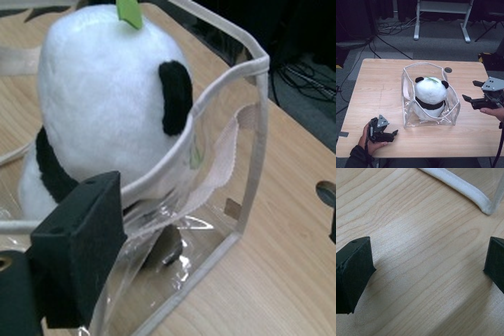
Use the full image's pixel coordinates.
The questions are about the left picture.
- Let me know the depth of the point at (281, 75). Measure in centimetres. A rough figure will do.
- ~193 centimetres.
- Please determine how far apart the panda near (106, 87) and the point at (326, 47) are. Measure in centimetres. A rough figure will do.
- ~233 centimetres.
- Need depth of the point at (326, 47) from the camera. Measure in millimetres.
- ~2057 millimetres.
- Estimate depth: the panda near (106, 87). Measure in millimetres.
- ~176 millimetres.
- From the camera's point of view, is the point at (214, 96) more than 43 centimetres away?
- No.
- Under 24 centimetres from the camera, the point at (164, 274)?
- No.
